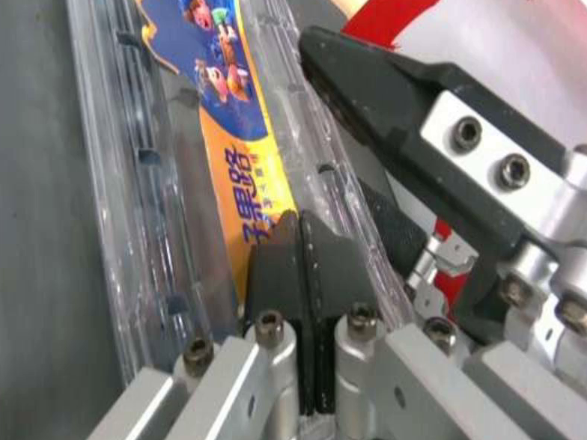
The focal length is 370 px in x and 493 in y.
Query: Which is further into the scene, the surface at (44, 307) or the surface at (189, 31)?
Result: the surface at (189, 31)
Query: Judging by depth only, is the surface at (522, 42) nearer to the viewer than the surface at (96, 399)? Return a boolean.
Result: false
Query: Depth-wise, which is further back, the surface at (174, 147) or the surface at (391, 394)?
Result: the surface at (174, 147)
Query: 0.04m: is the surface at (292, 417) farther than that from the camera? Return a boolean.
Result: true
Query: Not the pixel distance, the real one: how far is the surface at (391, 394) from the surface at (44, 307), in m? Roughly is fine.
Result: 0.09m
